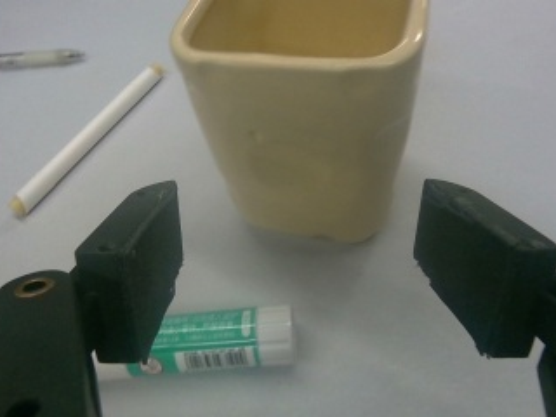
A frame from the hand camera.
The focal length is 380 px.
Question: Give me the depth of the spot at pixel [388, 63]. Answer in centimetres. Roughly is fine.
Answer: 10

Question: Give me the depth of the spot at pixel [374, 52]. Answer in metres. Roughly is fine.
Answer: 0.17

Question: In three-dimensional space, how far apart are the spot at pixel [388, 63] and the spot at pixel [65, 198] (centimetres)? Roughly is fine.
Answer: 22

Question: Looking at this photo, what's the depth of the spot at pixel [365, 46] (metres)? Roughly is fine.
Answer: 0.17

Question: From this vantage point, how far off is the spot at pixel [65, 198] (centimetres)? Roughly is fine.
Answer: 24

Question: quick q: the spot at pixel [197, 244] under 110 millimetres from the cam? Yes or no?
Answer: no

